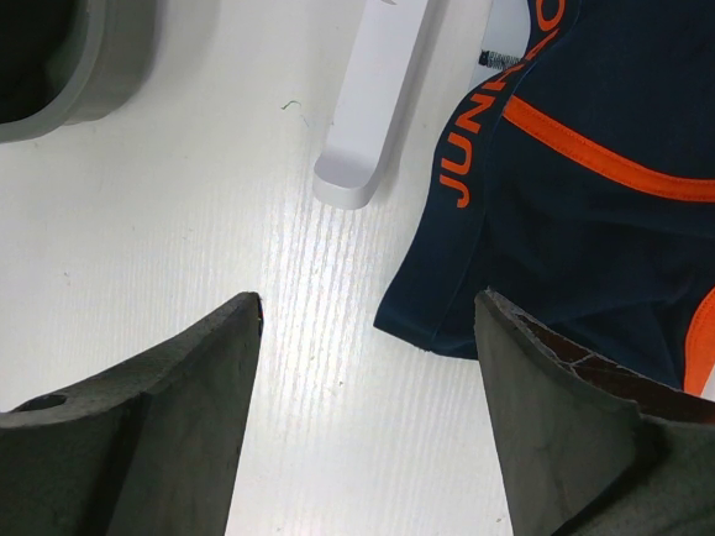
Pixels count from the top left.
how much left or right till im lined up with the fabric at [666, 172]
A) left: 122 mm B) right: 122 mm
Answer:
B)
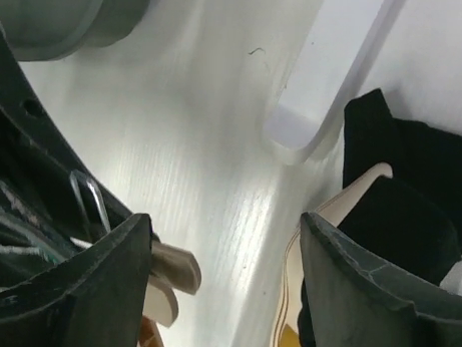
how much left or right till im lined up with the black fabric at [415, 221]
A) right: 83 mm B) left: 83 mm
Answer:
A)
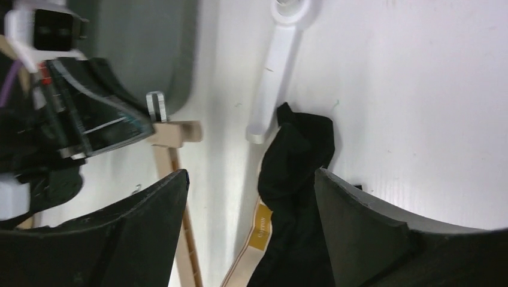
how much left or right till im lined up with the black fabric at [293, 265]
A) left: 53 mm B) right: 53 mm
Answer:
B)
